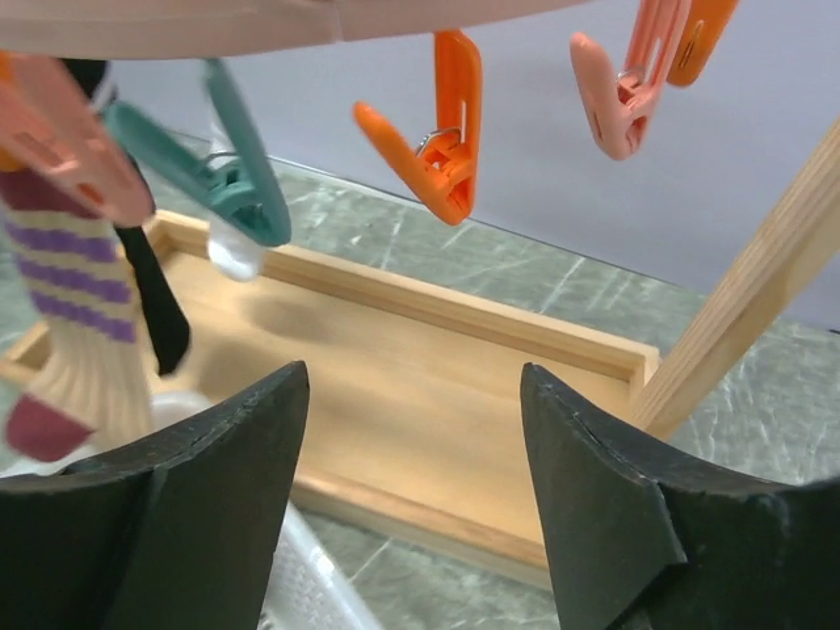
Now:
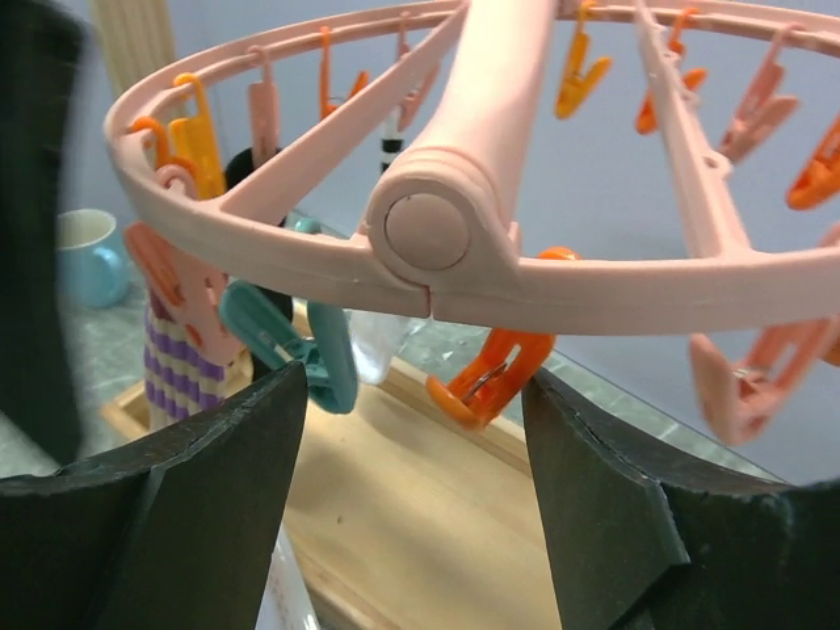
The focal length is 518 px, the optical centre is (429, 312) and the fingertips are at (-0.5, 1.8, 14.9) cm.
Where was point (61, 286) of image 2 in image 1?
out of view
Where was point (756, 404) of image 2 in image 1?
[635, 106]
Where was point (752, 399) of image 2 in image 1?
[632, 102]
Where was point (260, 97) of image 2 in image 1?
out of view
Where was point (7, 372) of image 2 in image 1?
out of view
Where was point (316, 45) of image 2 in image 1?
out of view
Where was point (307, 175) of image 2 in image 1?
out of view
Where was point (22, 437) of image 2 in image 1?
out of view
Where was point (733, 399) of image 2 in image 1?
[615, 103]
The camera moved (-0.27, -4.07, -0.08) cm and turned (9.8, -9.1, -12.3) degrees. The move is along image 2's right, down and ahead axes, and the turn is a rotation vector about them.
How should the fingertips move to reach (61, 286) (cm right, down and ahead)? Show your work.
In image 1: out of view, so can't triangulate
Depth by eye: about 13.7 cm
Right of the camera: about -9.9 cm
Down from the camera: about -0.7 cm
From the fingertips = (right, down, depth) - fingertips = (-9.9, -0.7, 13.7) - (-0.5, 1.8, 14.9) = (-9.4, -2.5, -1.2) cm
If I closed now, would that point be between the fingertips? no
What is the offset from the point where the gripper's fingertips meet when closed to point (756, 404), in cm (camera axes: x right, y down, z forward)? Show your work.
In image 1: (635, 106)
Lens distortion: small
Corrected for the turn = (635, 106) rotated by (-9.8, 9.1, 12.3) degrees = (757, 248)
Shift in y = 248 - 404 = -156 px
Pixels from centre = 248 - 312 = -64 px
Depth = (focal length * move down - pixels from centre * move ahead) / shift = (518 * (-4.07) - (-64) * (-0.08)) / (-156) = (-2108.26 - 5.12) / (-156) = -2113.38 / (-156) = 13.5 cm
Right of the camera = (x - centre x) * depth / focal length = (756 - 429) * 13.5 / 518 = 8.5 cm
Down from the camera = (y - centre y) * depth / focal length = (404 - 312) * 13.5 / 518 = 2.4 cm
From the fingertips = (right, down, depth) - fingertips = (8.5, 2.4, 13.5) - (-0.5, 1.8, 14.9) = (9.0, 0.6, -1.4) cm
If I closed now, would that point be between the fingertips? no
